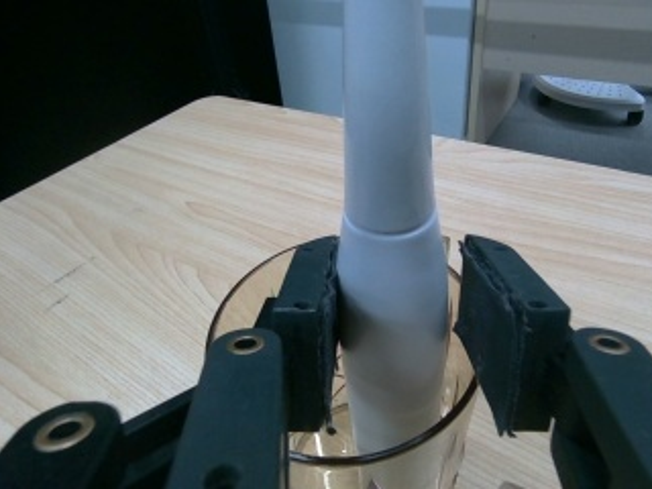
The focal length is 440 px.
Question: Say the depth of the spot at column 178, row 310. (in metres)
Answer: 0.278

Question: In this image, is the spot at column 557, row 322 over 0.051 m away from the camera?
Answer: yes

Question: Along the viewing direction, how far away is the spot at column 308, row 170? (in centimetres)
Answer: 38.7

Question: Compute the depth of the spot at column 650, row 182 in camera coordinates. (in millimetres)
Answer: 314

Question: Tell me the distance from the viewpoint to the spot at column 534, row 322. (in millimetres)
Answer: 68

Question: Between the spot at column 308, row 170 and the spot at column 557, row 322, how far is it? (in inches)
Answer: 13.1

